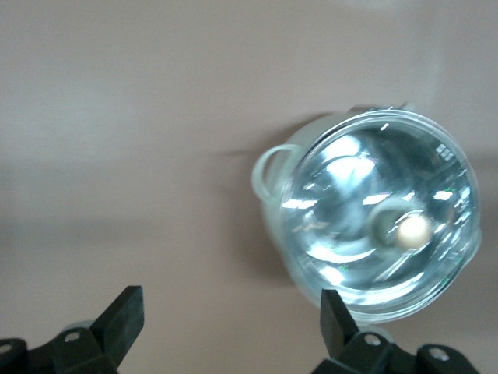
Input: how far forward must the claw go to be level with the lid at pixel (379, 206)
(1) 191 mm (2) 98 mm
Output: 1
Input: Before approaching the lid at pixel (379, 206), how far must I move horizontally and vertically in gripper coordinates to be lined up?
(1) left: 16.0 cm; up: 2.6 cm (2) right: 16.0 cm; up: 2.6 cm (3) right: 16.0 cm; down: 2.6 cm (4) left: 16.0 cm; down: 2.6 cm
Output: 2
